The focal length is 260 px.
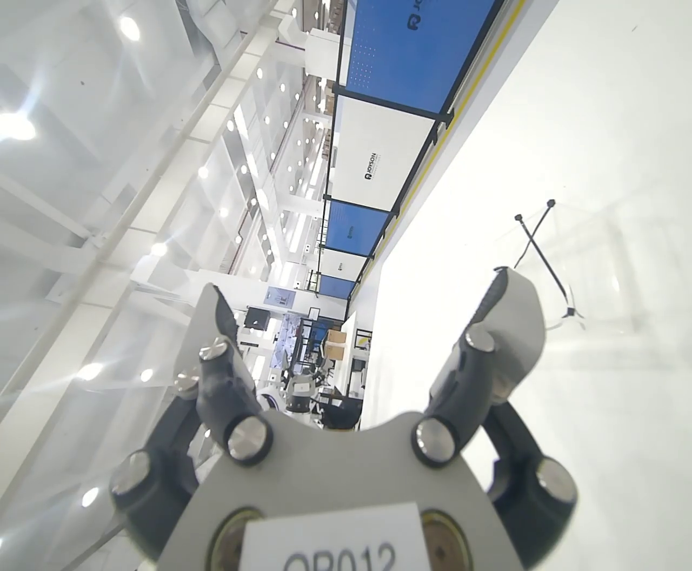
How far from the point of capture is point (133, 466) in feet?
0.200

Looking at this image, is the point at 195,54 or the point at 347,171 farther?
the point at 195,54

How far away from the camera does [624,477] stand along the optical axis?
14.0cm

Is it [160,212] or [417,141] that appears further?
[160,212]

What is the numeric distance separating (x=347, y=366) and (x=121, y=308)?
2921 mm

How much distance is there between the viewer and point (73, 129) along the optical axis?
225.8cm

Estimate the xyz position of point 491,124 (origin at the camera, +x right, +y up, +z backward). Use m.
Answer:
(0.214, 0.226, -0.365)

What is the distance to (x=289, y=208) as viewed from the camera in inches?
207.42

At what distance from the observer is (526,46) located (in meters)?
1.348

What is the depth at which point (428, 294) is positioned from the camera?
0.471 m

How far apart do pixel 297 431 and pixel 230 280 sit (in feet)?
17.789

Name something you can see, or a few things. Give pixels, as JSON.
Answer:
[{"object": "zip ties", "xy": [545, 261]}]

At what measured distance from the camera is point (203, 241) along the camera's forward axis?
4438 mm

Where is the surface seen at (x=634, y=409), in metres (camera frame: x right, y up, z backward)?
(0.169, -0.080, -0.143)

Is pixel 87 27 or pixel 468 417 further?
pixel 87 27

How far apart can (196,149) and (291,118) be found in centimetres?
243.4

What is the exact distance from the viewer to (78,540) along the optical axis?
3.134 metres

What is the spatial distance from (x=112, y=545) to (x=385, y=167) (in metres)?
6.175
